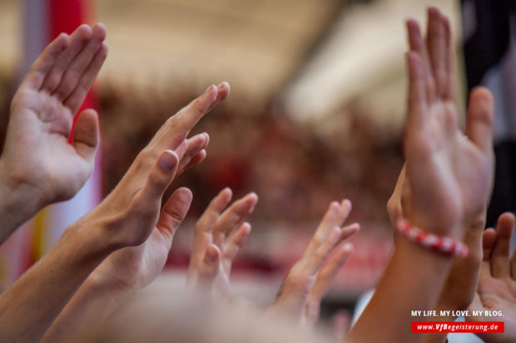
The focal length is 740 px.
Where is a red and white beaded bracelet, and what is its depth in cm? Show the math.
Location: (431, 239)
Edge pixels: (396, 225), (468, 253)
Span in pixels = sqrt((468 - 396)**2 + (253 - 225)**2) = 77 px
Real span ~ 6.2 cm
Distance from the camera = focal length * real span / span in pixels = 740 * 6.2 / 77 = 59.6 cm
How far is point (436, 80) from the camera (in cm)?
61.4
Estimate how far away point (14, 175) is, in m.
0.749
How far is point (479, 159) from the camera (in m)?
0.610
